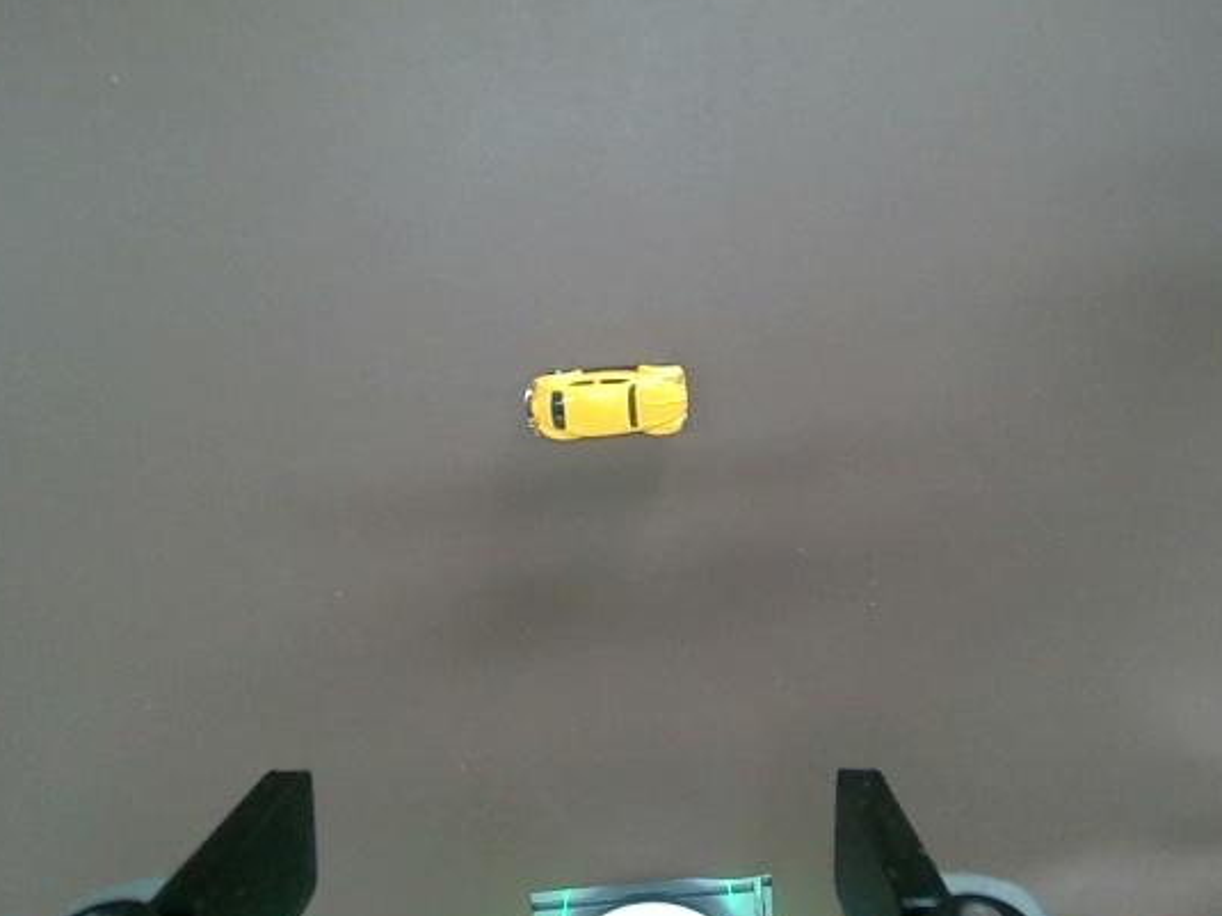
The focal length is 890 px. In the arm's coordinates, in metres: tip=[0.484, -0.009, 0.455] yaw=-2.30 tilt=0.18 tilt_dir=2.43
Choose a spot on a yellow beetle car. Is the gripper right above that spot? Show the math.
Yellow beetle car: pixel (608, 403)
Where the gripper would land: (614, 363)
Error right in the image ≈ -0.004 m
Error up in the image ≈ -0.021 m
Image right, in the arm's axes = (cos(yaw), sin(yaw)) = (cos(-2.30), sin(-2.30)) = (-0.666, -0.746)
Image up, in the arm's axes = (-sin(yaw), cos(yaw)) = (0.746, -0.666)
Move = error right × image right + error up × image up = -0.004 × (-0.666, -0.746) + (-0.021) × (0.746, -0.666) = (-0.013, 0.017) m
Goal = tip + move = (0.484, -0.009) + (-0.013, 0.017) = (0.471, 0.008) m
Length of the move = √((-0.013)² + 0.017²) = 0.021 m
Lined up (within 0.02 m)? 0.021 ≥ 0.02, so no
